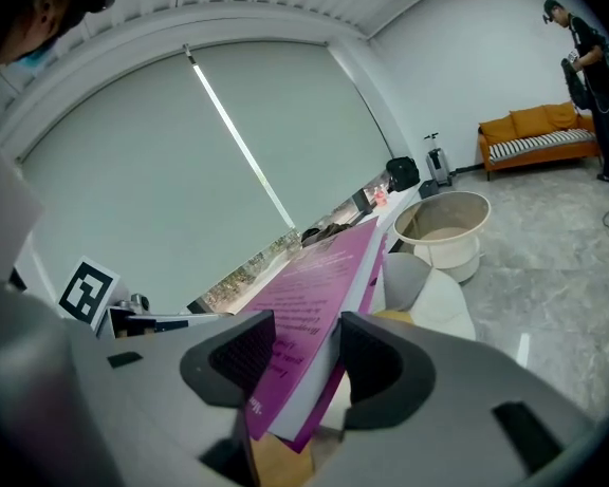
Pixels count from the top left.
Measured from the camera, the farther of the spot at pixel (321, 95) and the book at (307, 318) is the spot at pixel (321, 95).
The camera is separated from the spot at pixel (232, 299) by 1.127 m.
Depth comparison of the spot at pixel (166, 278) and the spot at pixel (400, 178): the farther is the spot at pixel (400, 178).
The spot at pixel (177, 153) has a depth from the camera of 0.726 m.
